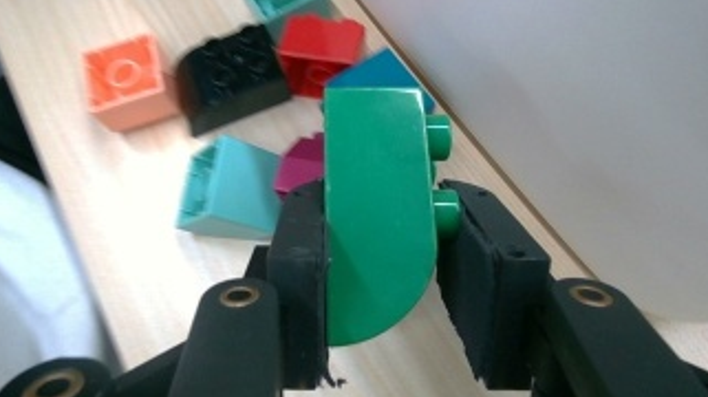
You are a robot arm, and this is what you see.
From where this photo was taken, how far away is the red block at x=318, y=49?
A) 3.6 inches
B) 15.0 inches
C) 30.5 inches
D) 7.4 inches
D) 7.4 inches
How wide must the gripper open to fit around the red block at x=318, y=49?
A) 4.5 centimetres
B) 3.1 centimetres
B) 3.1 centimetres
